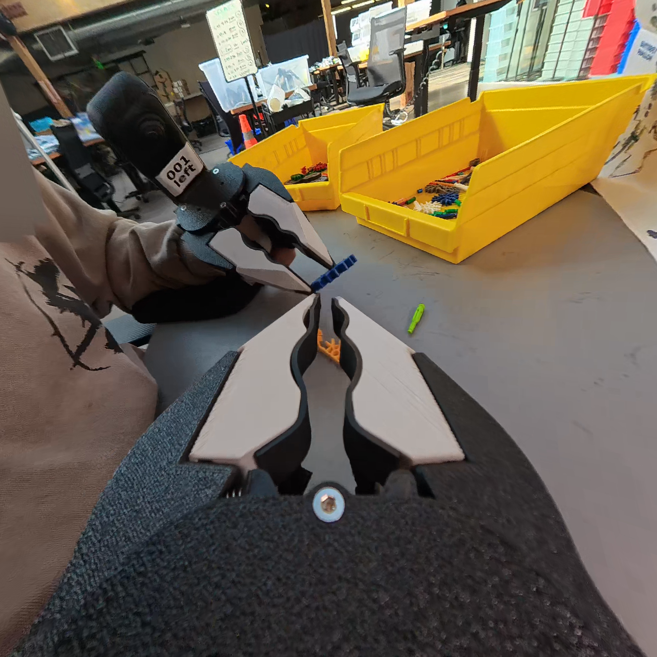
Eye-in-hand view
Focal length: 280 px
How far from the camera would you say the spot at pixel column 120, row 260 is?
It's roughly 35.0 cm from the lens.
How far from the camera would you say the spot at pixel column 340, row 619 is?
It's roughly 3.9 cm from the lens.
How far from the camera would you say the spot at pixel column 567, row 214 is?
It's roughly 33.0 cm from the lens.
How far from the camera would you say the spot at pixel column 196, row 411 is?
It's roughly 7.5 cm from the lens.
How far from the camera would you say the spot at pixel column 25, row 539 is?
It's roughly 15.0 cm from the lens.
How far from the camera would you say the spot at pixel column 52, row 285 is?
It's roughly 23.7 cm from the lens.
